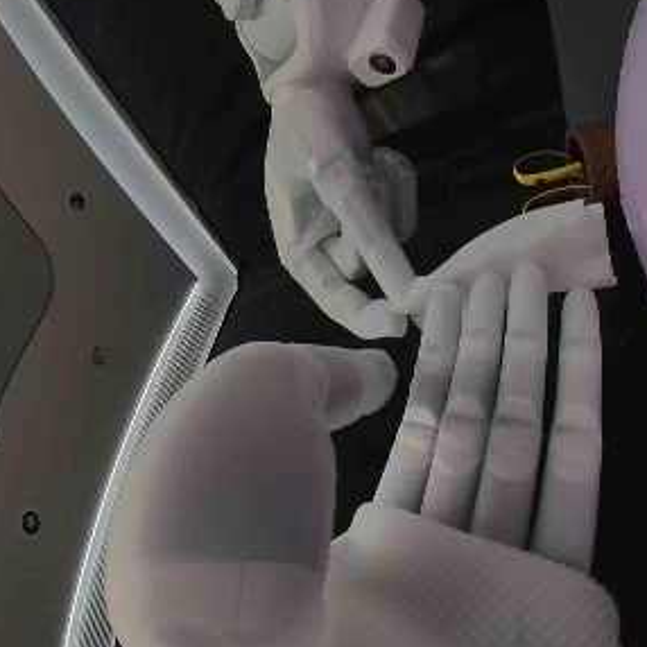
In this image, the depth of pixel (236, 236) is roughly 147.1 cm.
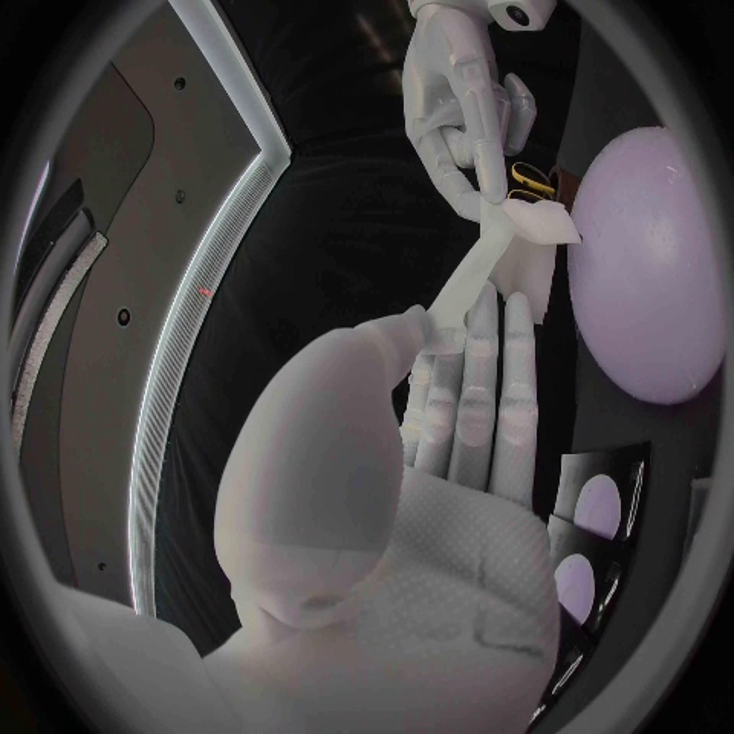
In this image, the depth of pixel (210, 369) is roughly 93.2 cm.
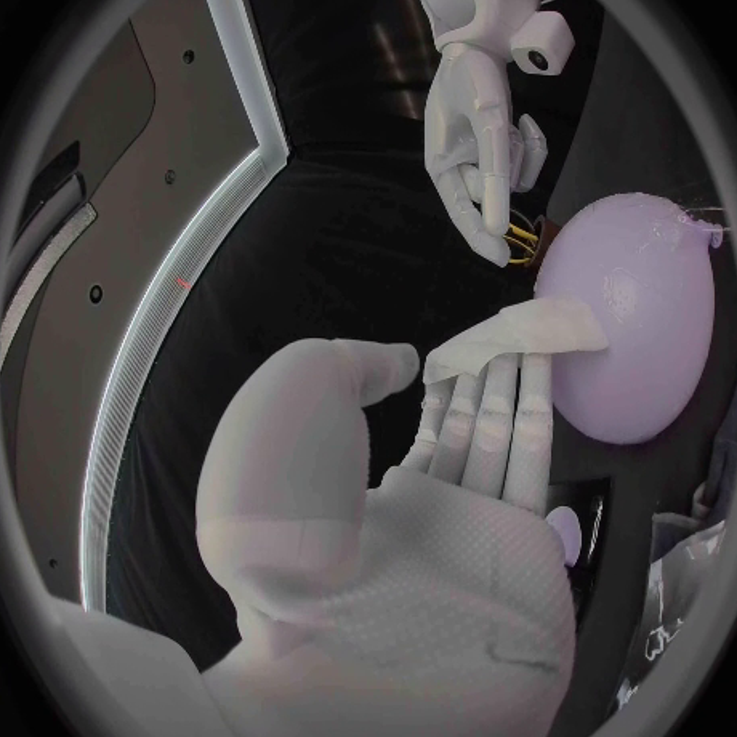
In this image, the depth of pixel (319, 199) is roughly 96.2 cm.
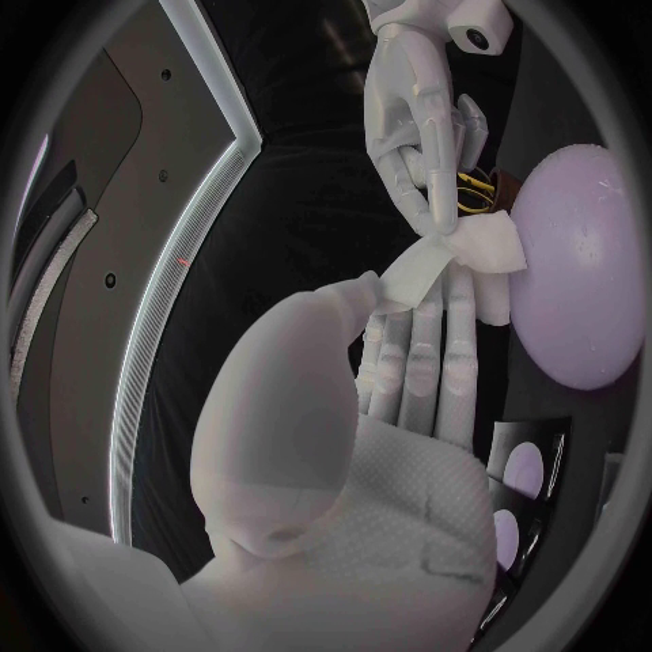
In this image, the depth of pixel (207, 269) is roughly 100.1 cm.
